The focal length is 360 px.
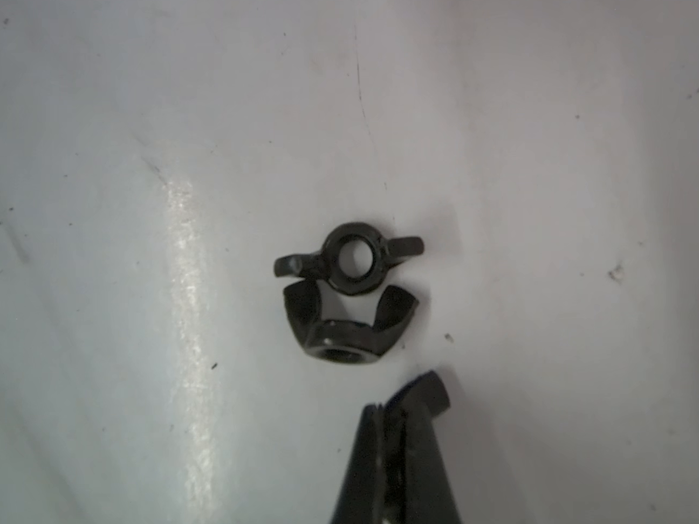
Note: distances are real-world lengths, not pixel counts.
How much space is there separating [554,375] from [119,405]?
0.434ft

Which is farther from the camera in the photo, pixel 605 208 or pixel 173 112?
pixel 173 112

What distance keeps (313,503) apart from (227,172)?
0.319ft

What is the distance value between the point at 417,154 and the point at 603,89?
0.061 metres

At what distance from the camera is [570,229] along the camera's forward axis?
0.101m

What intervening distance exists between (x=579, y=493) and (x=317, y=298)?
0.090m

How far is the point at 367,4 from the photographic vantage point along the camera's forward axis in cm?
11.3

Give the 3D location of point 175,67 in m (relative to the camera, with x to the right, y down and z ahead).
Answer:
(-0.058, -0.062, 0.125)

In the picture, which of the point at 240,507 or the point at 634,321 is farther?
the point at 240,507

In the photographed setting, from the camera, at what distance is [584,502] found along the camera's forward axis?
0.327ft

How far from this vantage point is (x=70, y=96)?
0.434 ft

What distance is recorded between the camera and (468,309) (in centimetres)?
10.6

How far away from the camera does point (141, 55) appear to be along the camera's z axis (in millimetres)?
128

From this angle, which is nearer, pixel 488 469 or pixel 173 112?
pixel 488 469

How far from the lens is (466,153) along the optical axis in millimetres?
107

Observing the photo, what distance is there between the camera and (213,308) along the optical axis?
0.121 m

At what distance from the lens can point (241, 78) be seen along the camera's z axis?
12.1 centimetres

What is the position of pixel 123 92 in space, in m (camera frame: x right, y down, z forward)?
(-0.076, -0.054, 0.129)

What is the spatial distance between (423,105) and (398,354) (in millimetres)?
72

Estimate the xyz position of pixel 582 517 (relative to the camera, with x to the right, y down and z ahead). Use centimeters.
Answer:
(6.5, 6.6, 10.0)

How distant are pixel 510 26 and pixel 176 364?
0.474 ft
